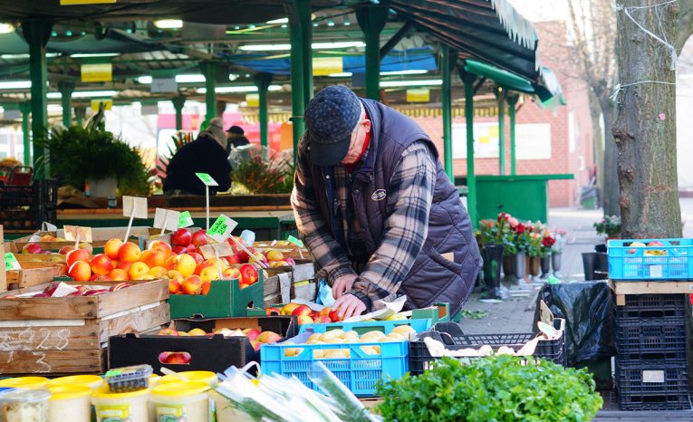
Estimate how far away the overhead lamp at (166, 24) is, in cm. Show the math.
Edges: (153, 23), (182, 23)
Actual span ≈ 36.2 cm
Span in pixels = 182 - 153 = 29 px
Focal length ≈ 900 px
Depth = focal length * actual span / span in pixels = 900 * 36.2 / 29 = 1123.4 cm
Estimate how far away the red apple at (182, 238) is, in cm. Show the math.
Edges: (171, 237), (192, 237)
Actual span ≈ 12.6 cm
Span in pixels = 192 - 171 = 21 px
Depth = focal length * actual span / span in pixels = 900 * 12.6 / 21 = 540.0 cm
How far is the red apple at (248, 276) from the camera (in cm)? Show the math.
Edges: (248, 263), (248, 285)
Actual span ≈ 11.3 cm
Span in pixels = 285 - 263 = 22 px
Depth = focal length * actual span / span in pixels = 900 * 11.3 / 22 = 462.3 cm
